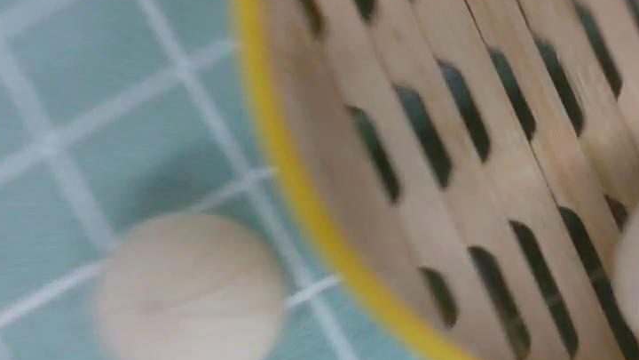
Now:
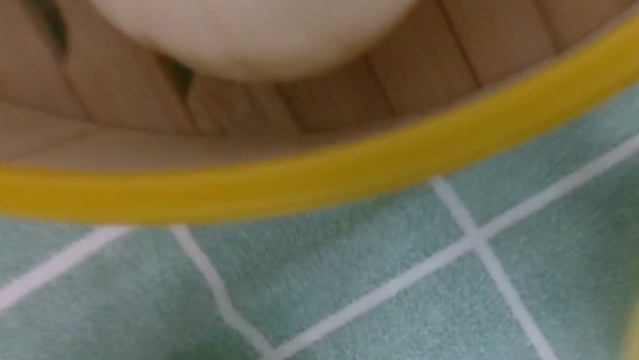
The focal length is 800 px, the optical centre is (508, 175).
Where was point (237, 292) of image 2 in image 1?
out of view
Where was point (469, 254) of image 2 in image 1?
out of view
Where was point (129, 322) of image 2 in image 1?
out of view
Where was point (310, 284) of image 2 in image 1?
out of view
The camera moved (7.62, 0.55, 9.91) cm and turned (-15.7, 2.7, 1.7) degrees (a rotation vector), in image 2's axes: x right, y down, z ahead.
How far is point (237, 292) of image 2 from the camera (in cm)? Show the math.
Same point in image 1: out of view, so can't triangulate
Depth ≈ 16.3 cm
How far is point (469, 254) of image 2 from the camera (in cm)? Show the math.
Same point in image 1: out of view, so can't triangulate
Depth ≈ 16.4 cm
